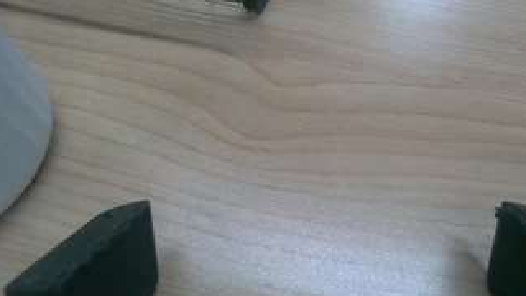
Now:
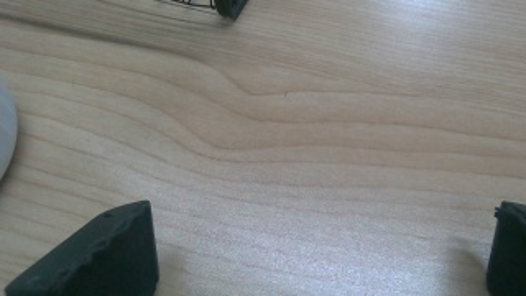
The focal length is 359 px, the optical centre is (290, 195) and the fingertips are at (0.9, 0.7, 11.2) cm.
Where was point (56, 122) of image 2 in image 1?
[88, 113]
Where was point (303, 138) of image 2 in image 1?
[333, 128]
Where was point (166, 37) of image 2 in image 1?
[193, 30]
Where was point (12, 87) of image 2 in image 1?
[44, 80]
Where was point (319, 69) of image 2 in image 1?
[345, 61]
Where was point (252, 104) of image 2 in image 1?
[281, 95]
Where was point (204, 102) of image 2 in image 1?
[234, 93]
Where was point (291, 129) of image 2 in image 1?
[321, 119]
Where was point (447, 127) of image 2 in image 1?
[474, 117]
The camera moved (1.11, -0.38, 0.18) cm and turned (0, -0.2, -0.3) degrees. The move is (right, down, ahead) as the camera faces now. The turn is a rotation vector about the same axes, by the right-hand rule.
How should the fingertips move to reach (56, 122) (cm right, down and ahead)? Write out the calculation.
Same point in image 1: (88, 113)
Lens distortion: small
Corrected for the turn = (88, 113) rotated by (0, 0.2, 0.3) degrees = (90, 112)
Parallax in x = 90 - 56 = 34 px
Pixels from centre = 90 - 290 = -200 px
Depth = (focal length × move right - pixels from centre × move ahead) / parallax = (359 × 1.11 - (-200) × 0.18) / 34 = (398.49 - (-36)) / 34 = 434.49 / 34 = 12.8 cm
Right of the camera = (x - centre x) × depth / focal length = (56 - 290) × 12.8 / 359 = -8.3 cm
Down from the camera = (y - centre y) × depth / focal length = (122 - 195) × 12.8 / 359 = -2.6 cm
From the fingertips = (right, down, depth) - fingertips = (-8.3, -2.6, 12.8) - (0.9, 0.7, 11.2) = (-9.2, -3.3, 1.6) cm
Would the fingertips close on that exact spot? no
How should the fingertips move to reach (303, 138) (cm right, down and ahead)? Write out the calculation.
Same point in image 1: (333, 128)
Lens distortion: small
Corrected for the turn = (333, 128) rotated by (0, 0.2, 0.3) degrees = (335, 128)
Parallax in x = 335 - 303 = 32 px
Pixels from centre = 335 - 290 = 45 px
Depth = (focal length × move right - pixels from centre × move ahead) / parallax = (359 × 1.11 - 45 × 0.18) / 32 = (398.49 - 8.1) / 32 = 390.39 / 32 = 12.2 cm
Right of the camera = (x - centre x) × depth / focal length = (303 - 290) × 12.2 / 359 = 0.4 cm
Down from the camera = (y - centre y) × depth / focal length = (138 - 195) × 12.2 / 359 = -1.9 cm
From the fingertips = (right, down, depth) - fingertips = (0.4, -1.9, 12.2) - (0.9, 0.7, 11.2) = (-0.5, -2.6, 1.0) cm
Would the fingertips close on that exact spot? no
